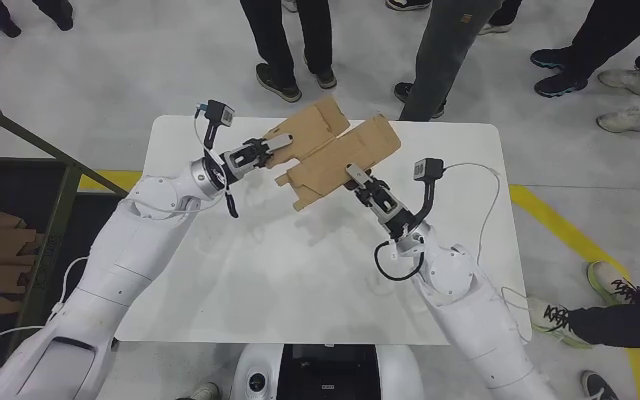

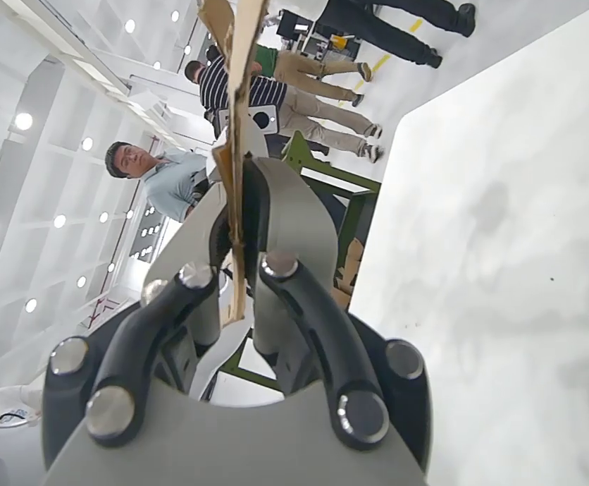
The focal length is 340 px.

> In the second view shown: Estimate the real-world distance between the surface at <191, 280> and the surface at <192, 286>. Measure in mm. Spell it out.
Two millimetres.
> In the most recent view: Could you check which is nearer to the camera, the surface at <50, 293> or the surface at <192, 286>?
The surface at <192, 286>.
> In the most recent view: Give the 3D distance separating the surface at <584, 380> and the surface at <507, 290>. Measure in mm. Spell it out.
Ninety-seven millimetres.
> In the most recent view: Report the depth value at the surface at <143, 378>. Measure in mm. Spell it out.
Sixty-five millimetres.
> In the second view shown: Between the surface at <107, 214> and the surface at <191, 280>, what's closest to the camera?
The surface at <191, 280>.
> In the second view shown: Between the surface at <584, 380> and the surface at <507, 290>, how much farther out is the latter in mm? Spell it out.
Eighty-two millimetres.
